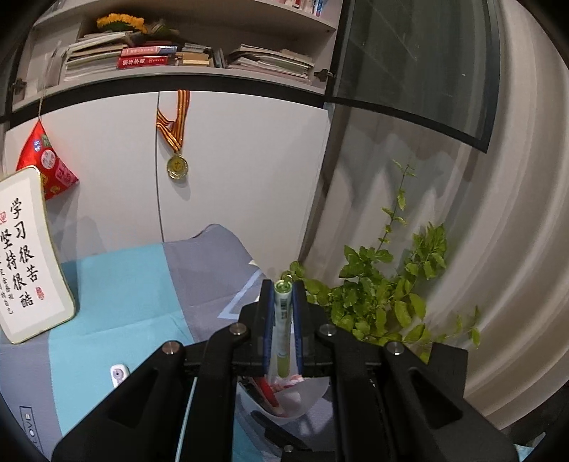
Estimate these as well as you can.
> The spot at pixel 466,194 closer than 700mm to the lens? (yes/no)
yes
> The spot at pixel 227,373 closer than 30mm to the lens? (yes/no)
no
> The spot at pixel 212,354 closer than 87mm to the lens? (yes/no)
yes
> The spot at pixel 362,184 closer than 1000mm to the lens? (yes/no)
yes
> The spot at pixel 184,234 closer than 1000mm to the lens? (yes/no)
yes
> The spot at pixel 283,292 closer than 48mm to the lens? (yes/no)
no
